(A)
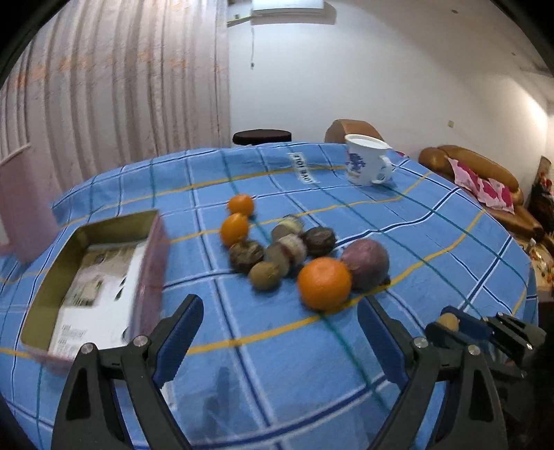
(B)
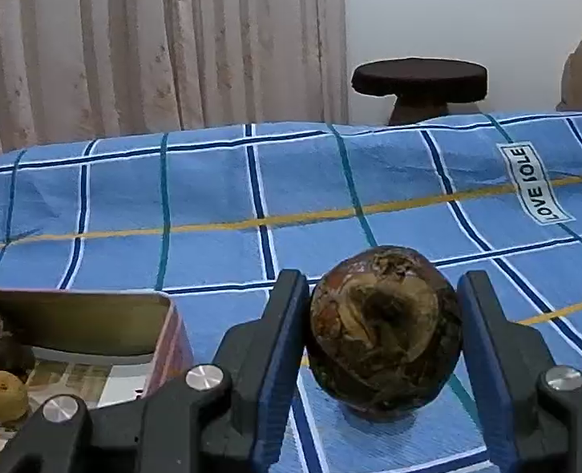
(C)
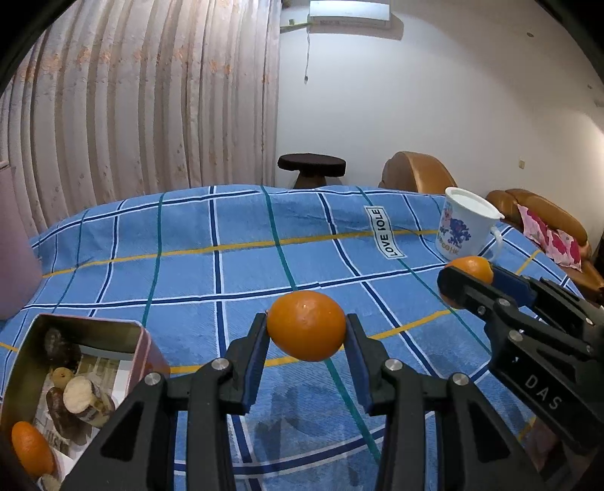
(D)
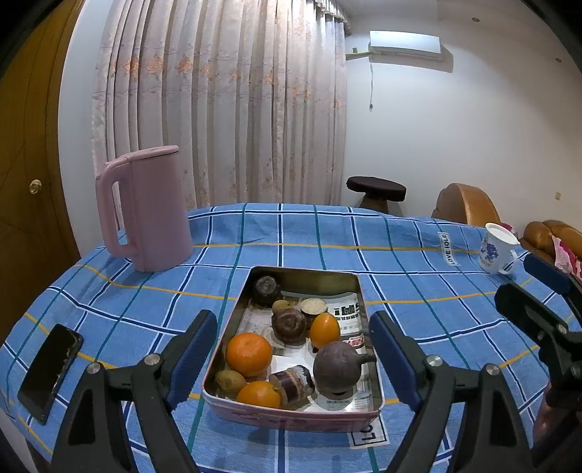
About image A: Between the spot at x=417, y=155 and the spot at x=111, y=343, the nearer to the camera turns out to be the spot at x=111, y=343.
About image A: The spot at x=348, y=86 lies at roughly 6.3 feet from the camera.
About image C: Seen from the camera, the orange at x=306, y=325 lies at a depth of 0.3 feet.
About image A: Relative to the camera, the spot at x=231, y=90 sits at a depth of 6.9 feet.
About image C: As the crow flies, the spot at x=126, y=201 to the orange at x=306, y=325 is 1.1 feet.
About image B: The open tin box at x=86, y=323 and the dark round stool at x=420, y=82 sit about 6.3 feet from each other.
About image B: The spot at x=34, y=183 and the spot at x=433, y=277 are 1.3 feet apart.
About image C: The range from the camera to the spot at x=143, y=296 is 0.7 feet.
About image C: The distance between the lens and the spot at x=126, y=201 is 0.9 feet.
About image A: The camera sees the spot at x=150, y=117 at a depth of 3.5 feet.
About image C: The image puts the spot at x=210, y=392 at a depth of 0.2 feet.
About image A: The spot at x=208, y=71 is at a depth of 5.2 feet.
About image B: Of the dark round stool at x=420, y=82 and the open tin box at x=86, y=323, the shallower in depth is the open tin box.
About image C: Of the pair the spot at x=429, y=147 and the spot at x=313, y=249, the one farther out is the spot at x=429, y=147.
